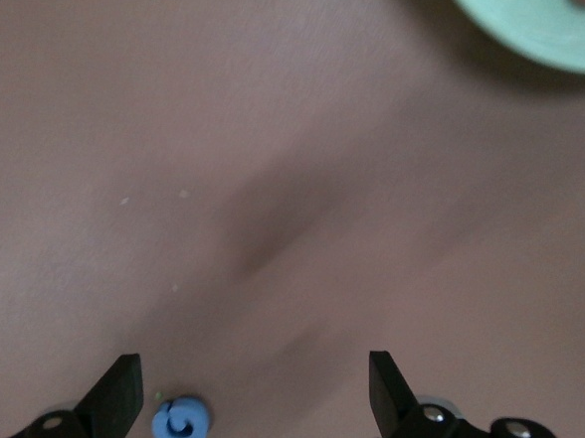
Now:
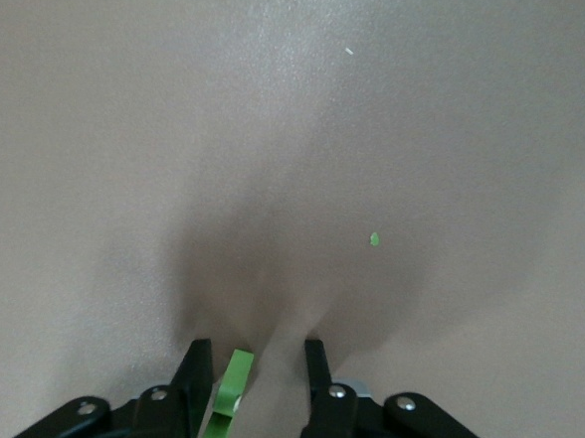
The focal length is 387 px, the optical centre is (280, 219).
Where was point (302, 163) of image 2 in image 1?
[125, 337]
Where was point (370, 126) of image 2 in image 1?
[175, 331]
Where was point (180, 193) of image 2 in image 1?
[38, 327]
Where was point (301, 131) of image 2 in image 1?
[130, 319]
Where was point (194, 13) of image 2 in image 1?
[80, 226]
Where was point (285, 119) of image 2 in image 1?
[121, 309]
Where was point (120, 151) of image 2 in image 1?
[3, 289]
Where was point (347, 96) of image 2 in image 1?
[166, 310]
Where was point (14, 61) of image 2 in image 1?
out of view
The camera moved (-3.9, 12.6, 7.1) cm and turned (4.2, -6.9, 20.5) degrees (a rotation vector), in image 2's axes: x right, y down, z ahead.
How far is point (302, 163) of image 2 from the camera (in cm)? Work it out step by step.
Same point in image 1: (125, 337)
Lens distortion: small
Without the rotation = (125, 337) rotated by (-4.2, 6.9, -20.5) degrees = (227, 403)
Shift in y = 403 - 163 = 240 px
Pixels from centre = 403 - 219 = 184 px
Depth = (focal length · move down - pixels from centre · move ahead) / shift = (387 · 12.6 - 184 · 7.1) / 240 = (4876.2 - 1306.4) / 240 = 3569.8 / 240 = 14.9 cm
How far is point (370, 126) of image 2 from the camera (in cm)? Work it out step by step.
Same point in image 1: (175, 331)
Lens distortion: small
Without the rotation = (175, 331) rotated by (-4.2, 6.9, -20.5) degrees = (271, 382)
Shift in y = 382 - 126 = 256 px
Pixels from centre = 382 - 219 = 163 px
Depth = (focal length · move down - pixels from centre · move ahead) / shift = (387 · 12.6 - 163 · 7.1) / 256 = (4876.2 - 1157.3) / 256 = 3718.9 / 256 = 14.5 cm
